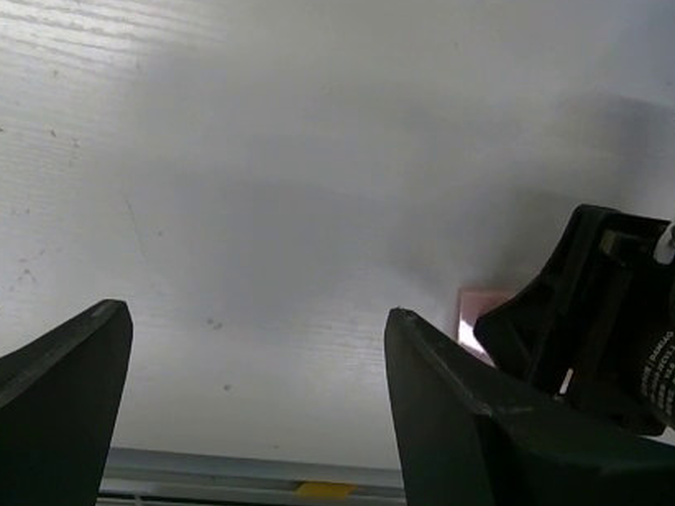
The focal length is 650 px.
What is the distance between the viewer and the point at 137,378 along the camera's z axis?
0.353 metres

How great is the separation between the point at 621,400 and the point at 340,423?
16.6cm

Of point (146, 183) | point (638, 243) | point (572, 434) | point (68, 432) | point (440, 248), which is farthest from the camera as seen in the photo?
point (440, 248)

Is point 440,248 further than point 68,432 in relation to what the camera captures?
Yes

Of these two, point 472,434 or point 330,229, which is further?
point 330,229

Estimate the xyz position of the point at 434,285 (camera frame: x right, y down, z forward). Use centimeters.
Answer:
(5.6, 1.9, 38.5)

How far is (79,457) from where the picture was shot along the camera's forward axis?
11.3 centimetres

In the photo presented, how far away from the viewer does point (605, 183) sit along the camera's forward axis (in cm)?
39.6

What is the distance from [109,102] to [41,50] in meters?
0.039

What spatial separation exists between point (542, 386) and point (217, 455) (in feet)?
0.626

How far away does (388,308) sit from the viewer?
0.382m

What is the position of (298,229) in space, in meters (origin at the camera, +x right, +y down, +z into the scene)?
(-0.022, -0.013, 0.353)

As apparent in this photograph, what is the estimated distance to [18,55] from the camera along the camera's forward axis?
11.49 inches

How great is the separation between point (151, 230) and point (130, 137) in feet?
0.163

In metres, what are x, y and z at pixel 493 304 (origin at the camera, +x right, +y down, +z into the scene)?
(0.092, 0.031, 0.396)

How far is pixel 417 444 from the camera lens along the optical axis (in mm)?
113

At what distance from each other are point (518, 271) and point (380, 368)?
0.331 feet

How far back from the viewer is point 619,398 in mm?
288

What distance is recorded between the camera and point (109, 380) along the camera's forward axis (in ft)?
0.435

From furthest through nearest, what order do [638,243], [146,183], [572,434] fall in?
[146,183]
[638,243]
[572,434]

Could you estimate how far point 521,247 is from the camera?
1.289ft

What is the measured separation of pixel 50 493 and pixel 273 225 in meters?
0.256

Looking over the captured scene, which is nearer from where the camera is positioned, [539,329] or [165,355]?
[539,329]
